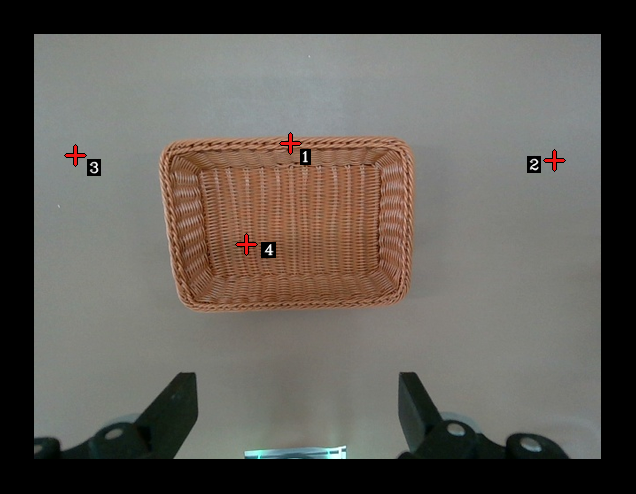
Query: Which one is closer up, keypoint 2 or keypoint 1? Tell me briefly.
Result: Keypoint 1 is the nearer one.
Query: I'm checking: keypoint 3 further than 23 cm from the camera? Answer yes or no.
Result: yes
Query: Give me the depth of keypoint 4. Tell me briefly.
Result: About 53.8 cm.
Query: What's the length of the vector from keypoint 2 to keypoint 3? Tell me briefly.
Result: Roughly 72.7 cm in a straight line.
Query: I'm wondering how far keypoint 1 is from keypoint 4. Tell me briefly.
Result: Straight line: 17.5 cm.
